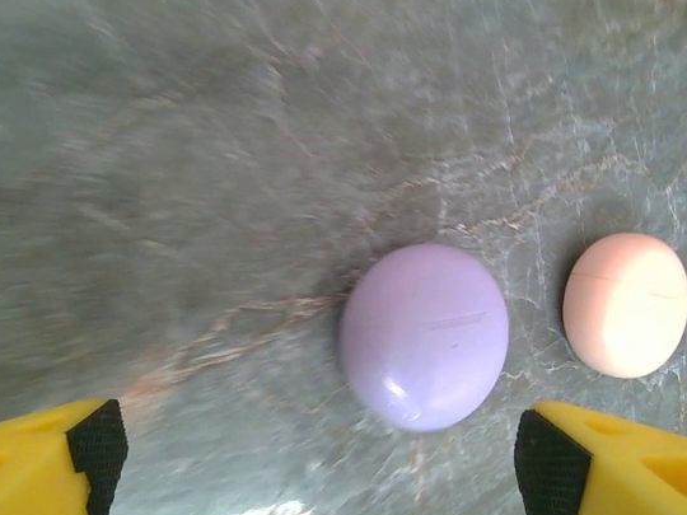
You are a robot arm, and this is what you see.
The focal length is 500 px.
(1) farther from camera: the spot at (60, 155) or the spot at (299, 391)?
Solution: The spot at (299, 391), by depth.
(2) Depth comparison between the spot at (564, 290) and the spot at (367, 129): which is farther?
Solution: Probably the spot at (564, 290).
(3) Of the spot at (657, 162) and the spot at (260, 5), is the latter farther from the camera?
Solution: no
